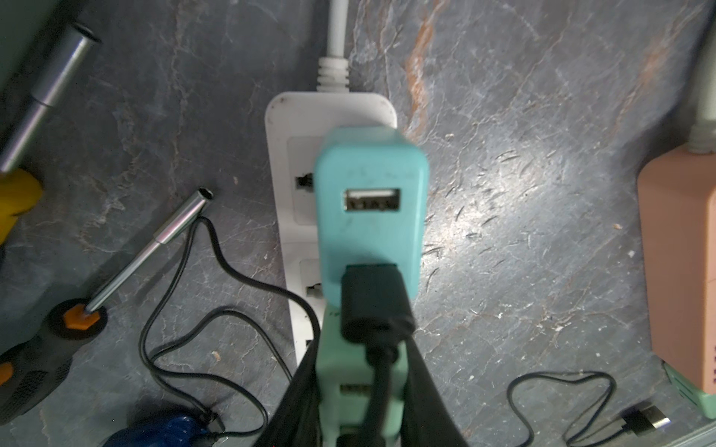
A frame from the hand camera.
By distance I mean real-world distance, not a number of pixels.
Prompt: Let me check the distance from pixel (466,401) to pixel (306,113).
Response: 9.2 inches

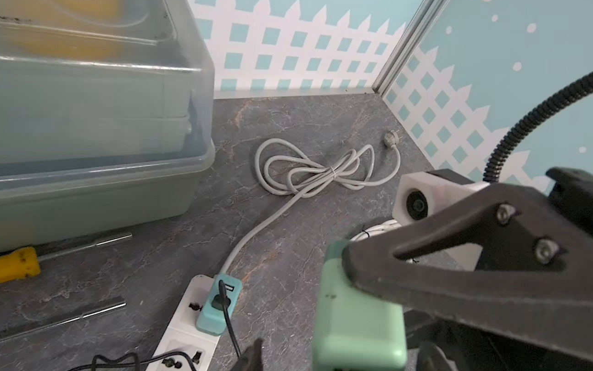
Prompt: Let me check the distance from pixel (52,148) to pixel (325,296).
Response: 9.9 inches

